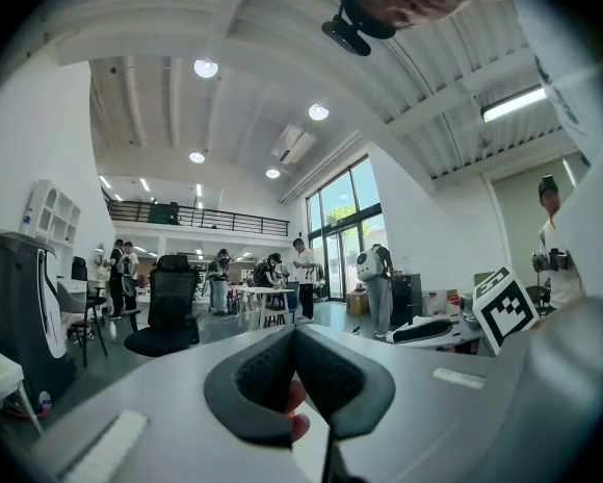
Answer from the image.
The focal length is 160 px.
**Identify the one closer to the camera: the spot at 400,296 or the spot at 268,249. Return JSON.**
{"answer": "spot at 400,296"}

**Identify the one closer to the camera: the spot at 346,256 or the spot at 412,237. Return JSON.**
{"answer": "spot at 412,237"}

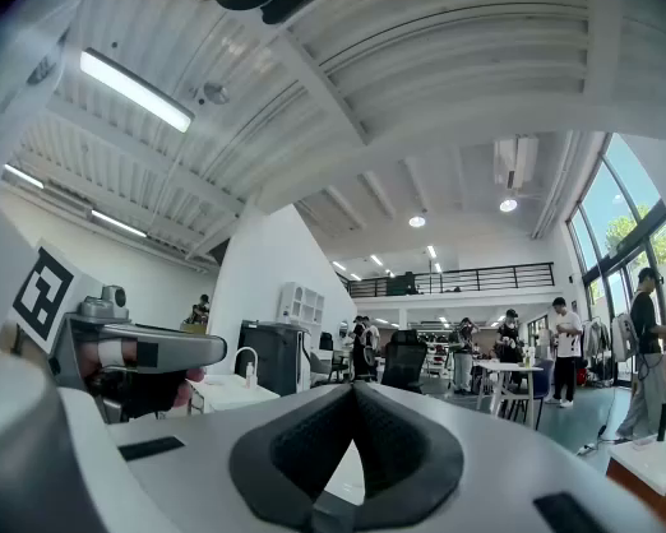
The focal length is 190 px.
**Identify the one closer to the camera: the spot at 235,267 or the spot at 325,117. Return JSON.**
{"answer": "spot at 325,117"}

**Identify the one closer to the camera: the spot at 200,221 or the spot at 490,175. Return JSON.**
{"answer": "spot at 200,221"}

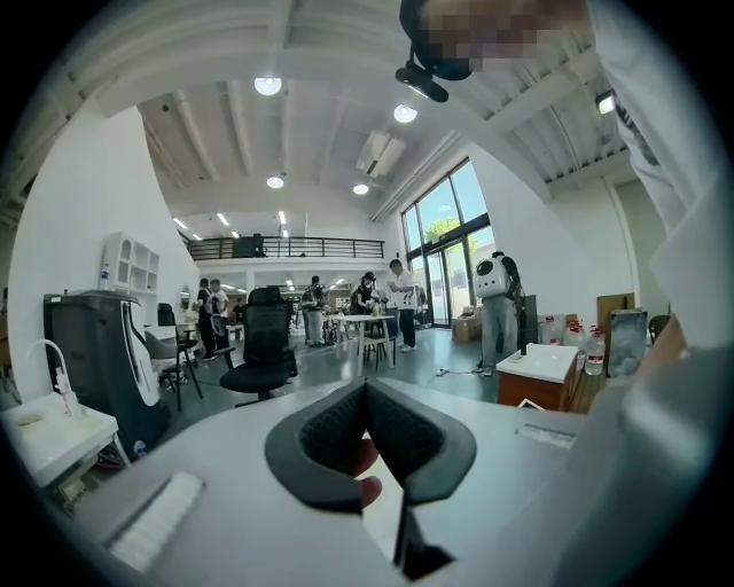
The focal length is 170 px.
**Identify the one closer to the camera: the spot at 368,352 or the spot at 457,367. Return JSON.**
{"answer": "spot at 457,367"}

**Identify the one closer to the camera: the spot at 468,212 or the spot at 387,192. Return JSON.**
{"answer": "spot at 468,212"}

